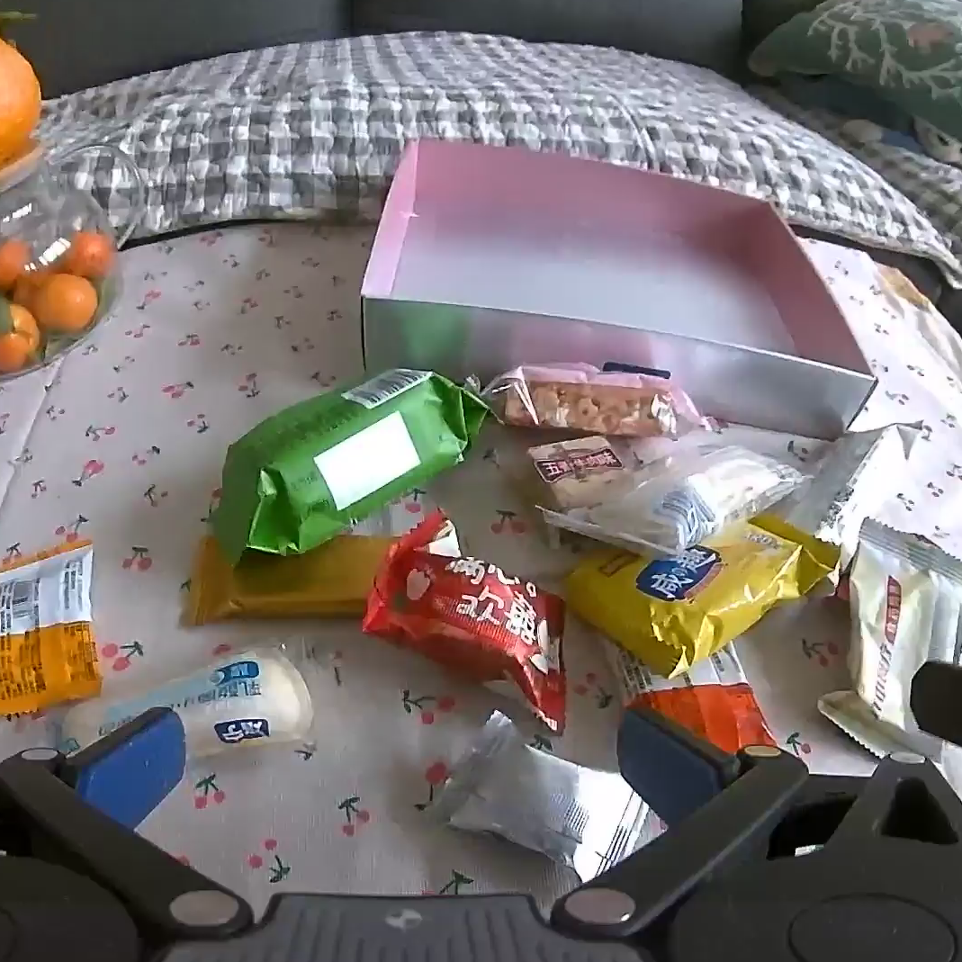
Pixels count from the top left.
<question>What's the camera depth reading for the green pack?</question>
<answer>About 8.9 in</answer>
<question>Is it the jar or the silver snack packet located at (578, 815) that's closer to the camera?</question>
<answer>The silver snack packet</answer>
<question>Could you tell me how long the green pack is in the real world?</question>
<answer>About 4.2 in</answer>
